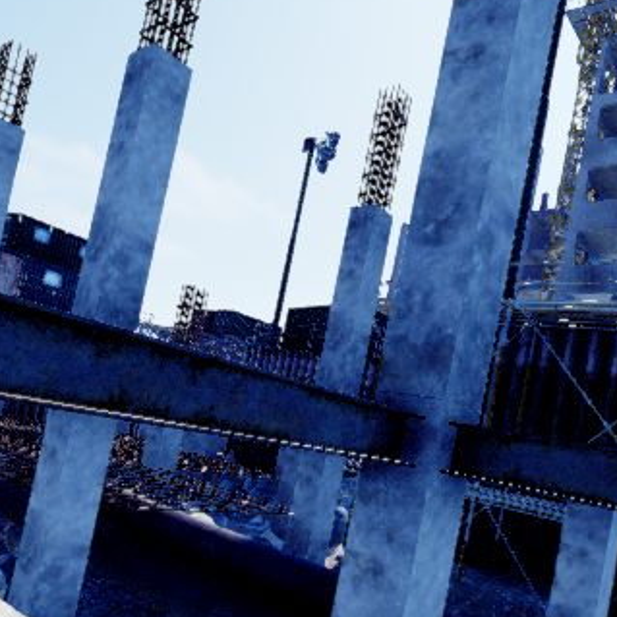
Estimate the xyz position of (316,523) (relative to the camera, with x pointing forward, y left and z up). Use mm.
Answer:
(10964, -145, -4001)

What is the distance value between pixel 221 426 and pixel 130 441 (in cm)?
1876

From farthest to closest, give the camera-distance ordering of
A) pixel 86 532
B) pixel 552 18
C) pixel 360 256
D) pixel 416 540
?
1. pixel 360 256
2. pixel 86 532
3. pixel 552 18
4. pixel 416 540

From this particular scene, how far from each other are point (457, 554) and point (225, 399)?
12.2 m

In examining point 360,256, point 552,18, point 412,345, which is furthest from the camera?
point 360,256

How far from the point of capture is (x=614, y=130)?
43580 mm

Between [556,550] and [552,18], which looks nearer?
[552,18]

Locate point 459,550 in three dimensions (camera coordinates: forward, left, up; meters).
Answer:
(13.55, -3.50, -5.63)

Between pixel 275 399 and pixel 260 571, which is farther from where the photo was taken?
pixel 260 571

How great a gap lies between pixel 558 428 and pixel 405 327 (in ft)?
31.7

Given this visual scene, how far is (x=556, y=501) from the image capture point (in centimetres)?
1256

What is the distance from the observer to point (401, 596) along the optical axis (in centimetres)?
411

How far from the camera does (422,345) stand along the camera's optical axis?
462 centimetres

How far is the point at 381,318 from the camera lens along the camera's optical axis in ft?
96.1

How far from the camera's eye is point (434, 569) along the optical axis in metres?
4.36

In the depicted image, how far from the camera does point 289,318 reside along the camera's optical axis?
109 ft

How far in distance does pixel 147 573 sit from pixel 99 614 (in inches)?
90.1

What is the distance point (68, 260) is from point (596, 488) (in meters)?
38.8

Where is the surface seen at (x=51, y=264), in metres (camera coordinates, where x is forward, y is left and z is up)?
(35.42, 14.18, 2.17)

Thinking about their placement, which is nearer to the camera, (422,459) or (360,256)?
(422,459)

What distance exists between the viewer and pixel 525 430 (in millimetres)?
13424

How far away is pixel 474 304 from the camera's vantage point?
4.64m

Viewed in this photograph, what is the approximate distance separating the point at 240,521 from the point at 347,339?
43.5ft
